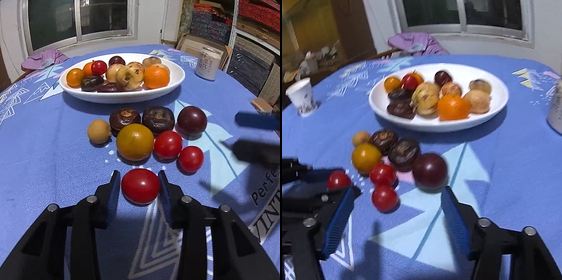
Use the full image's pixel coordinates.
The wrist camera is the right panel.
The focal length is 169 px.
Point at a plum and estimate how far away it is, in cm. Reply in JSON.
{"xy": [430, 171], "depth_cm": 16.5}
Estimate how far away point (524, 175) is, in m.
0.161
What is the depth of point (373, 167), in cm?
19.8
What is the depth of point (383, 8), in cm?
108.4
